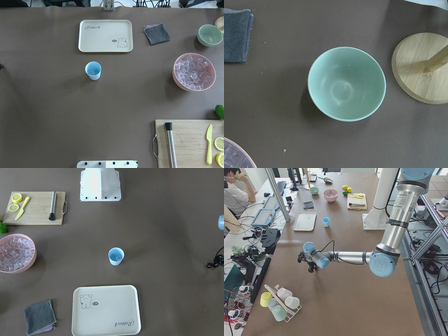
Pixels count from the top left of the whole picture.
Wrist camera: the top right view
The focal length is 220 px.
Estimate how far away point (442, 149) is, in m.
0.395
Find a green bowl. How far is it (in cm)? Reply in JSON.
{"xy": [346, 83], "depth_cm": 42.7}
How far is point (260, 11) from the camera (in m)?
0.497
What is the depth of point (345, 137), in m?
0.405
